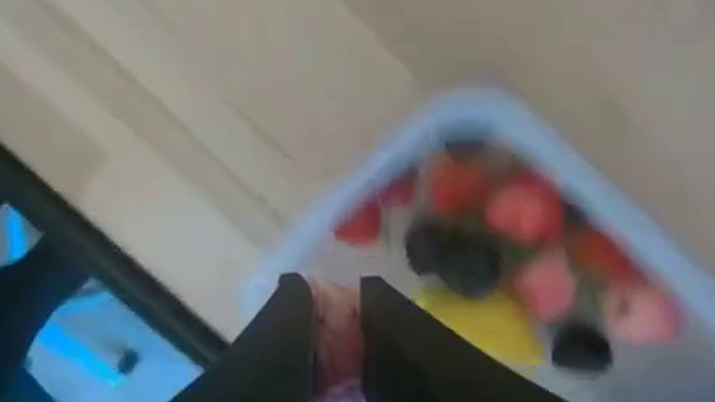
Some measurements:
What's the 3D distance the spot at (x=694, y=57) to the spot at (x=642, y=263), in cm? Reply in plain English. It comes to 8.6 cm.
What's the 3D distance the spot at (x=185, y=396) to the spot at (x=66, y=242), in cm? Reply in plain English. Estimated: 27.3 cm.
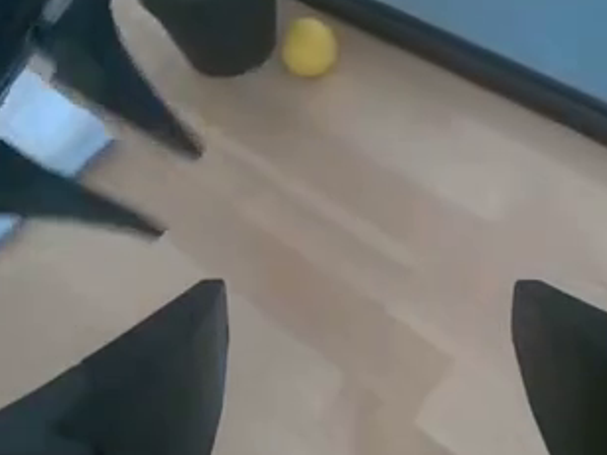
What's the 3D distance the spot at (x=497, y=22) to the spot at (x=584, y=245), in cm? Reply in plain English. It comes to 143.6 cm.
What's the 3D distance the spot at (x=314, y=95) to the spot at (x=475, y=54), in cm? Reply in plain English. Estimated: 13.2 cm.
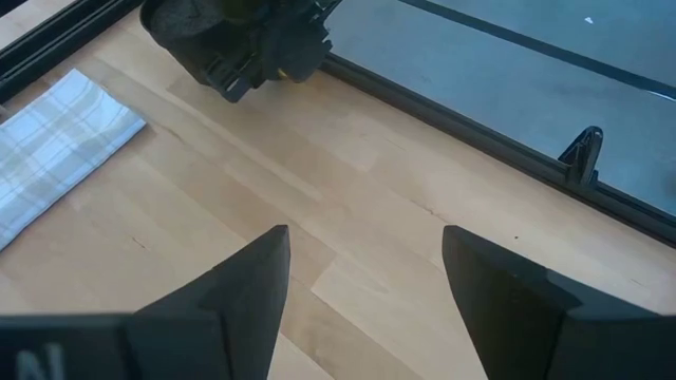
What's the 3D distance the spot at (x=429, y=81) to the spot at (x=474, y=92), in cm? Reply in plain English. It comes to 20.4 cm.
What's the 3D distance the spot at (x=401, y=34) to the spot at (x=405, y=27), in cm? Reply in plain English. Estimated: 5.3 cm.
